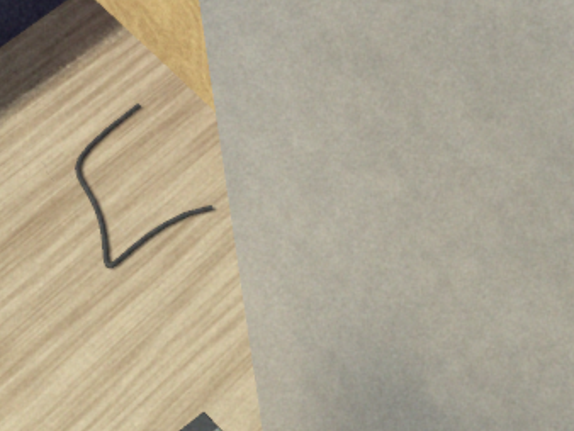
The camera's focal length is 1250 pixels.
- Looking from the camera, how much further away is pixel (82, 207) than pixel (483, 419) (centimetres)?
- 43.6 cm
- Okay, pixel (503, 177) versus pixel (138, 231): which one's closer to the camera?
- Pixel (503, 177)
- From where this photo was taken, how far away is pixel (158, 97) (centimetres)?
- 95.4 cm
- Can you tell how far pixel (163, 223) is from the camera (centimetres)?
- 87.8 cm
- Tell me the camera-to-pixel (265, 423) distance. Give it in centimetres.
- 71.3 cm
